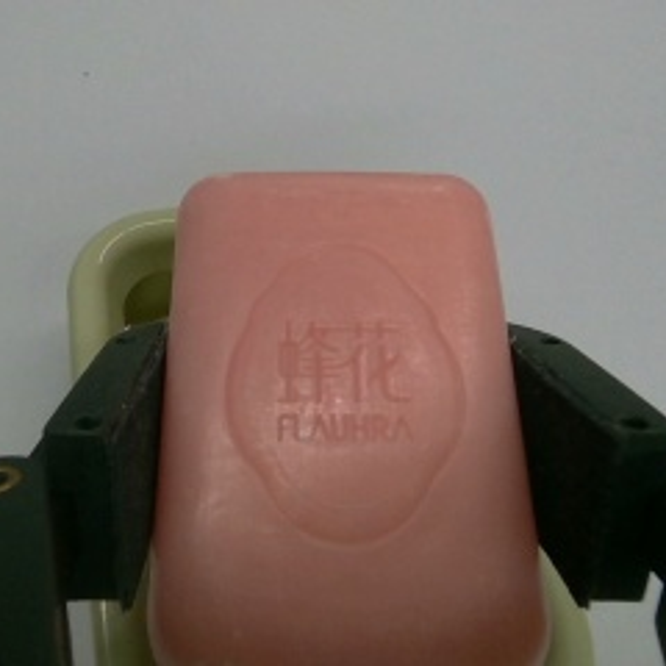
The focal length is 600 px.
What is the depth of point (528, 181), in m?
0.194
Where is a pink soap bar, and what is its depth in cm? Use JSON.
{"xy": [345, 536], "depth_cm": 6.8}
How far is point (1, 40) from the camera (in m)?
0.214
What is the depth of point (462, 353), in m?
0.076
